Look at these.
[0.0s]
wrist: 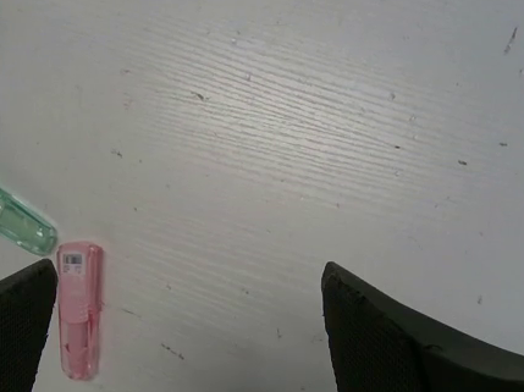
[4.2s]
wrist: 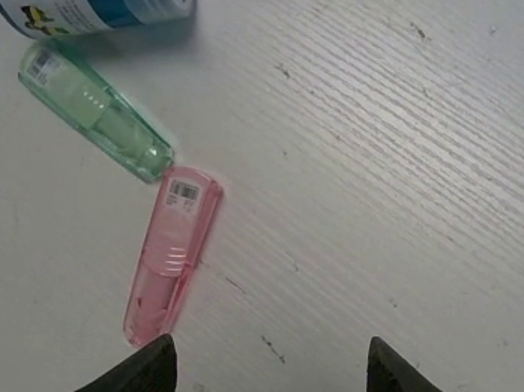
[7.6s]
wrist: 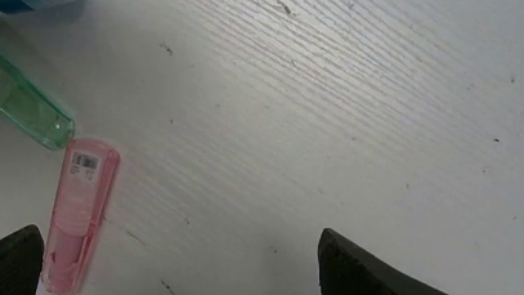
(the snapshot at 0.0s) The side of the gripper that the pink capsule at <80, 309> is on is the left.
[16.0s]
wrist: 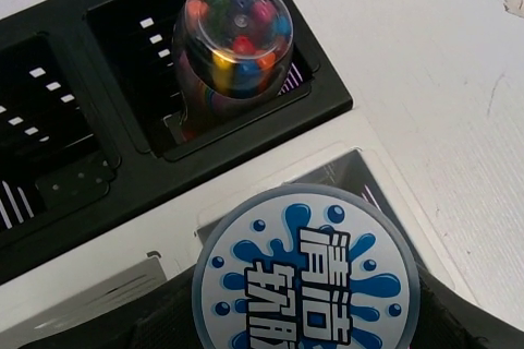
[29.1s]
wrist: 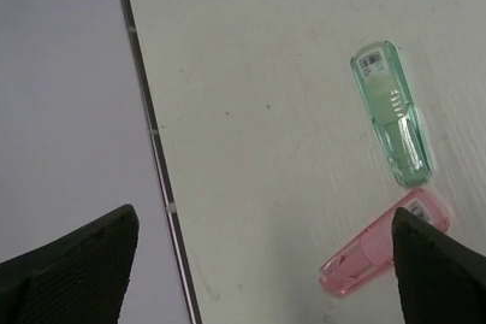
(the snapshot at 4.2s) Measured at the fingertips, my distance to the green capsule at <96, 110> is 173 mm.
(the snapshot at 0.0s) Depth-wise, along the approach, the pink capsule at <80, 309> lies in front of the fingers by 57 mm.
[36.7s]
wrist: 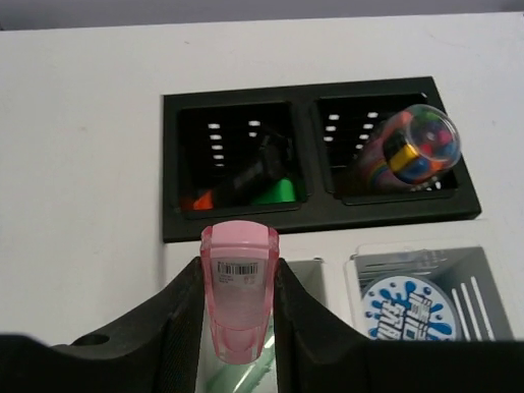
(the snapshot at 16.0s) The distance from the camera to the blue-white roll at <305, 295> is 111 mm.
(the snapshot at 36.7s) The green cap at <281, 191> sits 111 mm from the gripper's fingertips.
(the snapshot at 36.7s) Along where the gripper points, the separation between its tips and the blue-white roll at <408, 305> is 33 mm.
